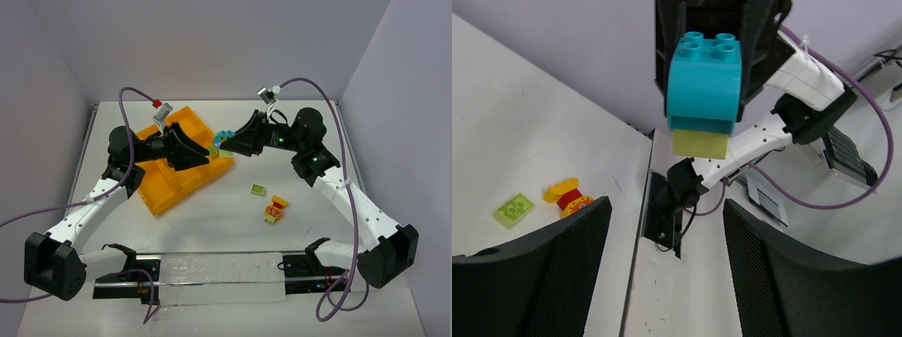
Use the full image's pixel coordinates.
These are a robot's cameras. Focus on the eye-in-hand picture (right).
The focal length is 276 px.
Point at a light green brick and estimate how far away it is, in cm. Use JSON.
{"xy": [699, 144], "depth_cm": 15.9}
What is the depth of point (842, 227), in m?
1.16
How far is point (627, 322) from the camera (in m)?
0.45
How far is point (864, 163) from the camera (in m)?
0.86
